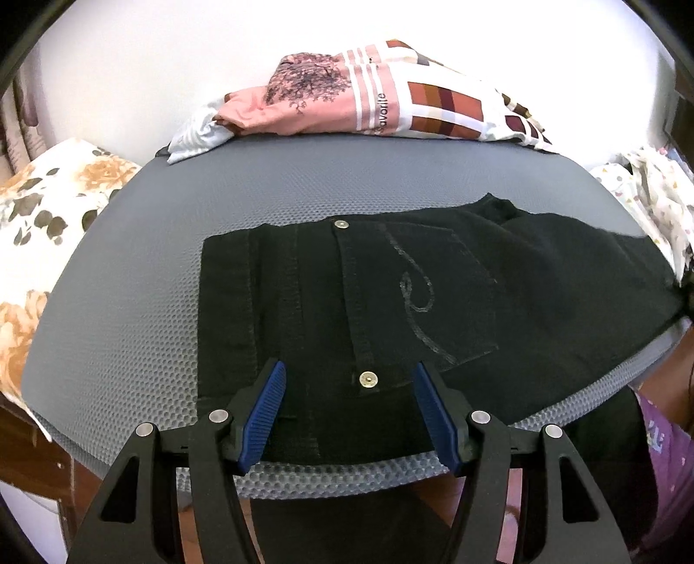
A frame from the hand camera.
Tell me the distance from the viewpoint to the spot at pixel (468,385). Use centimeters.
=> 14 cm
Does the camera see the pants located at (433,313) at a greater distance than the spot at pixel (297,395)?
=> yes
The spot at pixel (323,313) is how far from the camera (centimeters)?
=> 16 cm
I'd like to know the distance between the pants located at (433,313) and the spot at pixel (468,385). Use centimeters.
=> 5 cm
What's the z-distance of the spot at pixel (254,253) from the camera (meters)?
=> 0.18 m
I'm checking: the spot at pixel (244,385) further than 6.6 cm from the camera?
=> yes
